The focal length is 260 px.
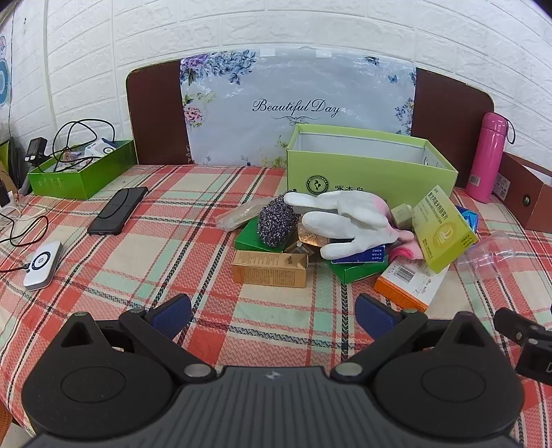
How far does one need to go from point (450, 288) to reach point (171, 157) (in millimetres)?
630

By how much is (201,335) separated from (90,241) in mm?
273

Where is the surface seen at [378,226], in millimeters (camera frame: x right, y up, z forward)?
(111, 7, 252)

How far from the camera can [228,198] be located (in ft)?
1.42

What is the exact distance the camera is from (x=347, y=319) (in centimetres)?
24.3

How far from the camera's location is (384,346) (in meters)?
0.07

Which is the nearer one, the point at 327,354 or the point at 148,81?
the point at 327,354

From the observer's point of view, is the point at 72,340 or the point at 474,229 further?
the point at 474,229

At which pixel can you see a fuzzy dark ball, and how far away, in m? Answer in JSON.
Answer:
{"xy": [277, 224], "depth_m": 0.297}

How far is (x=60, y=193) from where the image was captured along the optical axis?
469 millimetres

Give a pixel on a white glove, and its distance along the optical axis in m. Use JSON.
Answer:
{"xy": [345, 220], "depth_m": 0.241}

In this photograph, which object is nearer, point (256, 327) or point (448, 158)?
point (256, 327)

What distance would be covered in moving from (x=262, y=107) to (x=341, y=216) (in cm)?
35.4

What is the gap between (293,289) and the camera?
0.28m

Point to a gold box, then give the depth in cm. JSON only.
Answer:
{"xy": [269, 272], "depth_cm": 27.4}

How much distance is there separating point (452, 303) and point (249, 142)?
484 millimetres

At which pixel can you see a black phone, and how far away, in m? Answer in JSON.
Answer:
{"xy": [119, 210], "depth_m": 0.402}

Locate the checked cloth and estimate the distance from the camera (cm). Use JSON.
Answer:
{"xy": [137, 275], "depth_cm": 29.5}

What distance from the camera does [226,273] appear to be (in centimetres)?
30.2

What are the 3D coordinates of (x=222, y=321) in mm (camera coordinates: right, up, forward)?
(-51, -89, 246)

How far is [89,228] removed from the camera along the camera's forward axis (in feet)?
1.18

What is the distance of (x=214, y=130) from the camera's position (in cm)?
52.5
